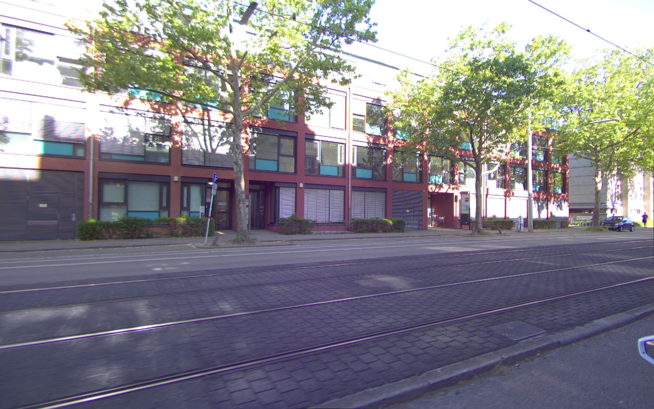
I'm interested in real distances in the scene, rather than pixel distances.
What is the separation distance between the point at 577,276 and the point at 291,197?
55.4 ft

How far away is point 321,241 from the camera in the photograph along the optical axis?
15943 mm

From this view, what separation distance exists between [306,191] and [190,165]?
7.36 m

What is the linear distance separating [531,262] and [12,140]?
21.1m

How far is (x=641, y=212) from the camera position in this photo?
4186 centimetres

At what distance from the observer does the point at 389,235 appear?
2004cm

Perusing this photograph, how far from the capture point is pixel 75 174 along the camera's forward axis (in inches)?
638

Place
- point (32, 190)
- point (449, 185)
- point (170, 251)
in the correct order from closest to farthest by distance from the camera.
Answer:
point (170, 251), point (32, 190), point (449, 185)

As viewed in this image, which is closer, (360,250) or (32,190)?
(360,250)

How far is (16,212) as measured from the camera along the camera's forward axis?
1513 centimetres

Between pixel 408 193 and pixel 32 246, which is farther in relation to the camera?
pixel 408 193

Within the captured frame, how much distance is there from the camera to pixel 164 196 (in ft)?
59.8

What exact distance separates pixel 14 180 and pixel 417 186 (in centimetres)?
2463

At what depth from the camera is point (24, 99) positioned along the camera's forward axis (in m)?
15.3

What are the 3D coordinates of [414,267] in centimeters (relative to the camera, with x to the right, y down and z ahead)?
(198, 135, 782)

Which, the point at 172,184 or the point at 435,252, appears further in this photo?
the point at 172,184

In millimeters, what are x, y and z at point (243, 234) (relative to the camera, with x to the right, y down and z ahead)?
(-3900, 1192, 15230)

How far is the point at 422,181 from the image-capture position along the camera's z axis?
27.6 meters

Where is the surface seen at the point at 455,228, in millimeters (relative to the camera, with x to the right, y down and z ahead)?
(9497, 1569, 25295)

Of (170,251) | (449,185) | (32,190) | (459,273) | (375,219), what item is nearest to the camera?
(459,273)

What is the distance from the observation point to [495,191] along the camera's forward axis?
106ft

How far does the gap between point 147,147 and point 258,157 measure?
6.05 metres

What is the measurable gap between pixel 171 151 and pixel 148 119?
1.93 meters
